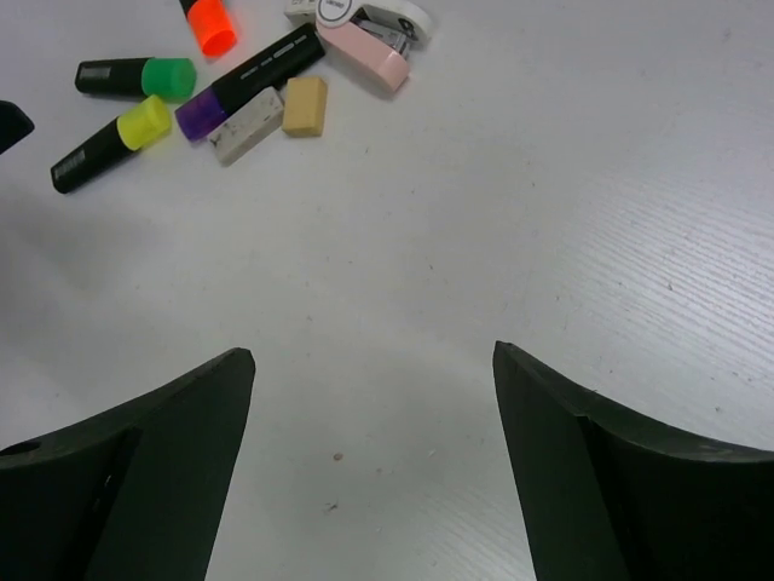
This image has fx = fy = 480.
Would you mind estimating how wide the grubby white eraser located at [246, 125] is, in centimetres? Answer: 2 centimetres
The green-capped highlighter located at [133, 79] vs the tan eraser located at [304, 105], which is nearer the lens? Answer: the tan eraser
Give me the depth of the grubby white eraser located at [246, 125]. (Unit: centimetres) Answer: 29 centimetres
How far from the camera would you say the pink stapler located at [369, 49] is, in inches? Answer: 10 inches
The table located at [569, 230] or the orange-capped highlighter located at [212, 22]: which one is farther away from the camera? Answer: the orange-capped highlighter
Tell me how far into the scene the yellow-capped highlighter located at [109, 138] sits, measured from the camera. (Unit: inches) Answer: 13 inches
